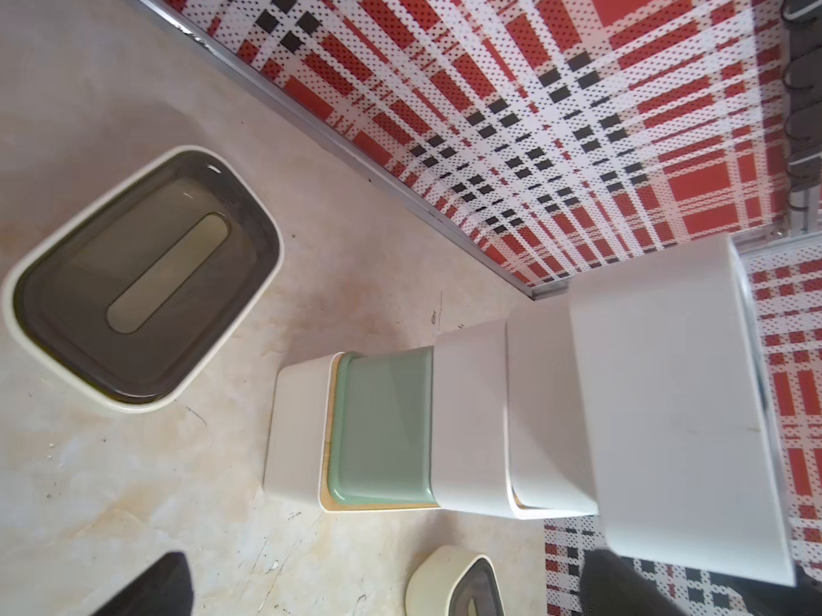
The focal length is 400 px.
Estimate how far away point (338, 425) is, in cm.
34.6
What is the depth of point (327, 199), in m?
0.514
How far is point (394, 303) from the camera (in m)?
0.578
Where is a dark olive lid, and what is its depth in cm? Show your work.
Location: (130, 298)
Opposite edges: (64, 366), (244, 185)
Apparent size = √((244 − 64)² + (366 − 185)²) = 255 px
Physical size ≈ 18.7 cm
Depth = focal length × physical size / apparent size = 400 × 18.7 / 255 = 29.3 cm
